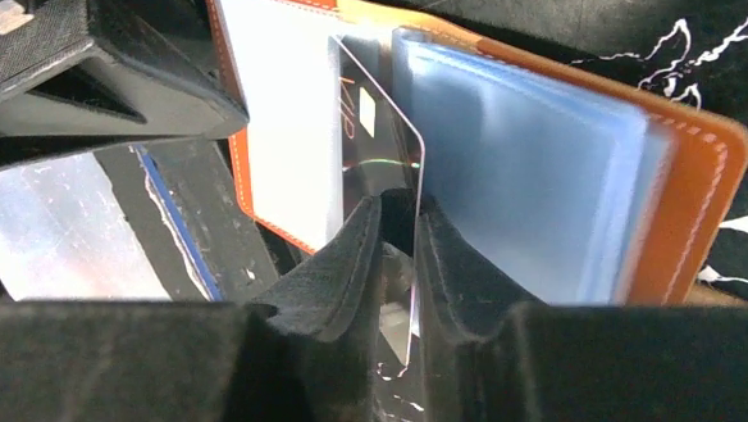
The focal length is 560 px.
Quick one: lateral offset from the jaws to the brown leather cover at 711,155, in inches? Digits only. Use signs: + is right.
+2.4

